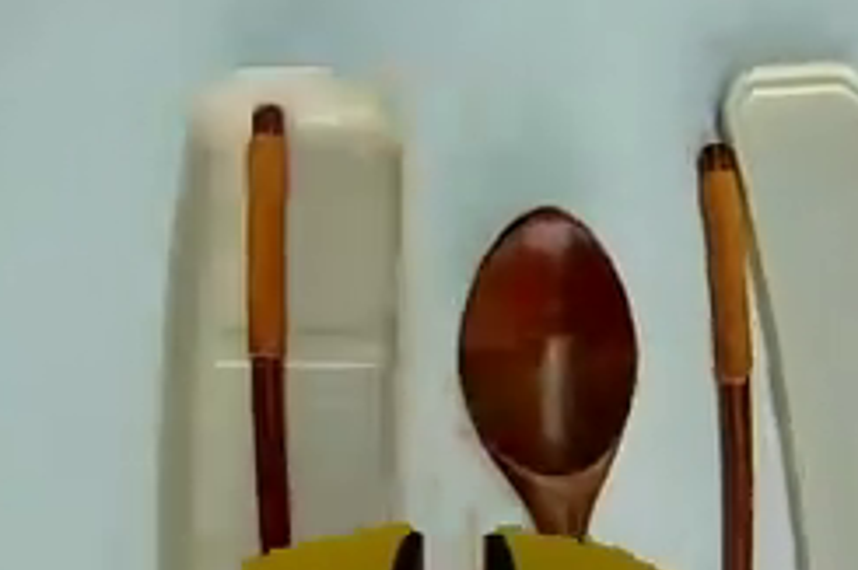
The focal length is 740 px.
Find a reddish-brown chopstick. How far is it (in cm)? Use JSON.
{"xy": [267, 138], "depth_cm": 17.4}
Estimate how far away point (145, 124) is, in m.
0.18
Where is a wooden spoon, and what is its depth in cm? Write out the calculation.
Position in the image: (548, 337)
Opposite edges: (460, 372), (635, 372)
Apparent size = 635 − 460 = 175 px
True size ≈ 3.9 cm
Depth = focal length × true size / apparent size = 740 × 3.9 / 175 = 16.5 cm
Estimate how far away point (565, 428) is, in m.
0.15
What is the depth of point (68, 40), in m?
0.19
